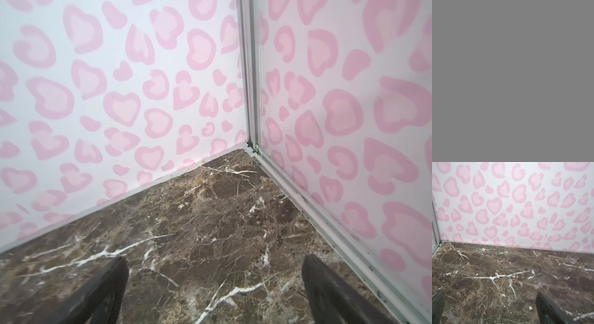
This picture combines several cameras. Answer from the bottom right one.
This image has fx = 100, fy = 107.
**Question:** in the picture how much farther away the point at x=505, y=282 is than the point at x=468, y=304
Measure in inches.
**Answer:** 3.7 inches

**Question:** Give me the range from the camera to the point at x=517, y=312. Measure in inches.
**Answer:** 11.1 inches

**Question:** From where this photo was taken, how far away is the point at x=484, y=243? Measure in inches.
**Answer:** 19.7 inches

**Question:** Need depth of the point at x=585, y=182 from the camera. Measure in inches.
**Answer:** 19.4 inches

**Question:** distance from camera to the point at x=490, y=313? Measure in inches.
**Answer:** 10.0 inches

